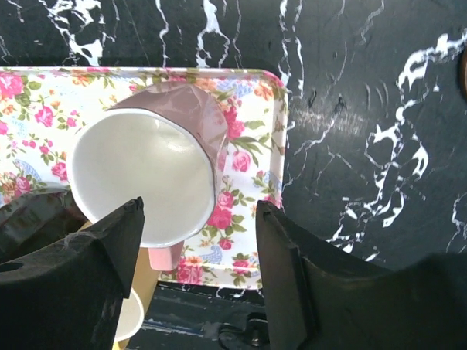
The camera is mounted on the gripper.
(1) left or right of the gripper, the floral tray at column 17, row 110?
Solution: Left.
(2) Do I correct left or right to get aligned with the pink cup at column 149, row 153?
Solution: Left.
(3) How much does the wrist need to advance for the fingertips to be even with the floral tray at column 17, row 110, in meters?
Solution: 0.150 m.
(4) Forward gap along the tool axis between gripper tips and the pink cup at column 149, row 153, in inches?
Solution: 3.1 in.
